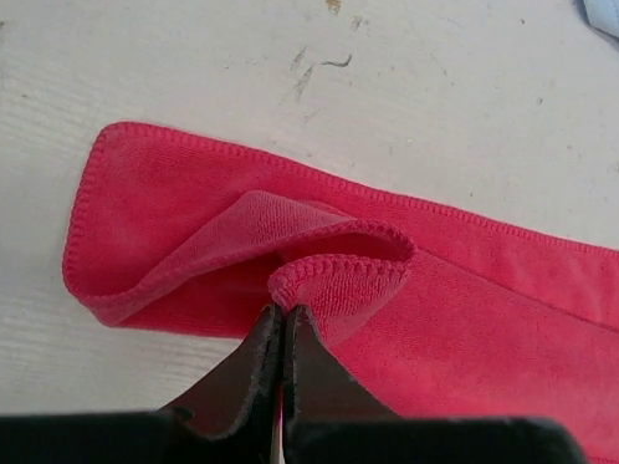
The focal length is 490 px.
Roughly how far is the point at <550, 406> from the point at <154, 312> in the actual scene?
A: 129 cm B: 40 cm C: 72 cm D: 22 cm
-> D
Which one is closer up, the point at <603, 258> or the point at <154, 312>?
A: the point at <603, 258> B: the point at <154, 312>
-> B
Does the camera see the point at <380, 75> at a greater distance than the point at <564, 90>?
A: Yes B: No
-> B
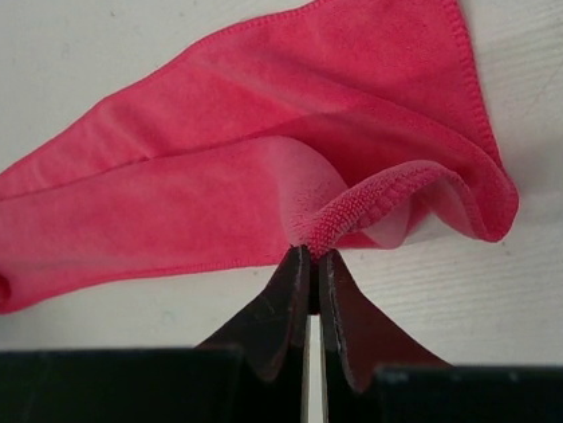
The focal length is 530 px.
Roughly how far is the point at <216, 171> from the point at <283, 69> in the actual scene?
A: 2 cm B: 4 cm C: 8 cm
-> C
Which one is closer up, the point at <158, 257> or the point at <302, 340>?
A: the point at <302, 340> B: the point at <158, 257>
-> A
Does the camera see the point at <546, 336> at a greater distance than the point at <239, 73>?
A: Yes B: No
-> B
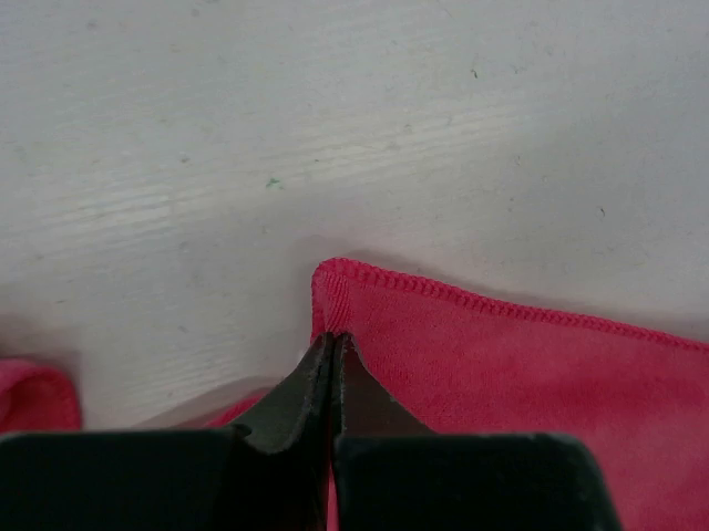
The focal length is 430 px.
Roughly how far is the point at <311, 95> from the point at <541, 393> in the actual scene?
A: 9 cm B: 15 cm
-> B
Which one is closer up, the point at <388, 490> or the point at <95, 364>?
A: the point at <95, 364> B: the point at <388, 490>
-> B
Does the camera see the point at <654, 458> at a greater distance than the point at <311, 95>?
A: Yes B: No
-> A
